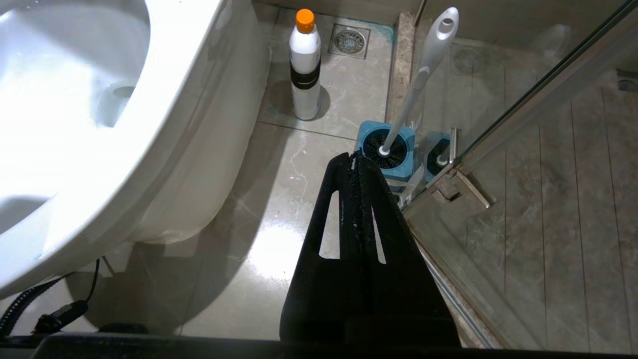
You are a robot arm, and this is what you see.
The floor drain at (349, 41) width? (in millimeters)
Answer: 96
How far do you reckon the cleaner at (304, 36) is from the floor drain at (349, 41)? (in millimeters)
Answer: 337
Now determine: the cleaner or the floor drain at (349, 41), which is farther from the camera?
Answer: floor drain
